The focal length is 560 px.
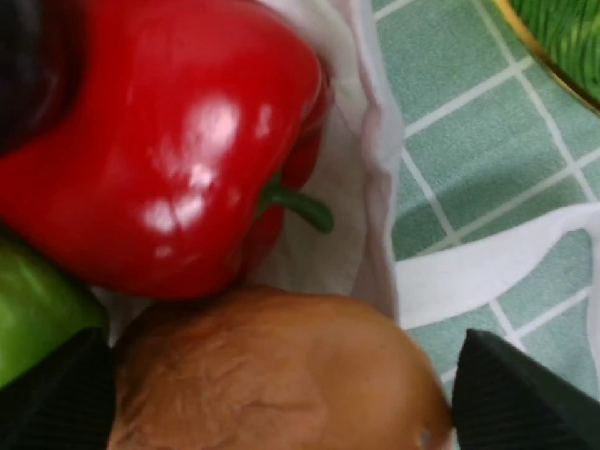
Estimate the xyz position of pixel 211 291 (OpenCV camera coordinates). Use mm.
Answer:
(-21, 16, 133)

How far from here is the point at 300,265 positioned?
189 mm

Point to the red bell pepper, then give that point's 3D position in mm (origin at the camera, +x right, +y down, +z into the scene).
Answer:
(163,157), at (-28, -14, 116)

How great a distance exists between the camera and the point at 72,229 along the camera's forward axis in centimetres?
12.0

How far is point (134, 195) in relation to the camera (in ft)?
0.384

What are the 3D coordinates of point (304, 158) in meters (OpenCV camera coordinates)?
(0.001, -0.019, 0.157)

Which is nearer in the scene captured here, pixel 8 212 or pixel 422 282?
pixel 8 212

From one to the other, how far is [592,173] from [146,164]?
6.19 inches

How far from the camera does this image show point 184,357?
11.9cm

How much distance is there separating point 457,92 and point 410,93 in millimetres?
16

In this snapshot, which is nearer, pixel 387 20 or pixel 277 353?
pixel 277 353

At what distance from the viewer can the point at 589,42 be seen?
0.200m

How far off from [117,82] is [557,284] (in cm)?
15.8

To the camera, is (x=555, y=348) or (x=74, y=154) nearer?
(x=74, y=154)

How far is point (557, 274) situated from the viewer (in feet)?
0.653

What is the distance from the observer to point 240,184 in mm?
119

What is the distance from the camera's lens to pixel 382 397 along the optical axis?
0.109 metres
